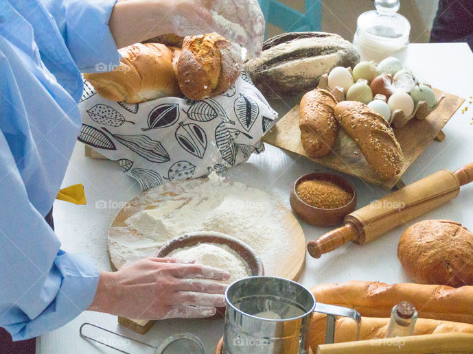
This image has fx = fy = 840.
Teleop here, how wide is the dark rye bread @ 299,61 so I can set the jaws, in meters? 0.120
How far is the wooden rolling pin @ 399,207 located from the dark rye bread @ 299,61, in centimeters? 39.7
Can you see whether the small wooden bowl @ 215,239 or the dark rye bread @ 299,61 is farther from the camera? dark rye bread
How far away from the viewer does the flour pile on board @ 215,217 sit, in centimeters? 139.4
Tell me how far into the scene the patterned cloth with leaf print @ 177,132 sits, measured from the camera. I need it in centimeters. 151.1
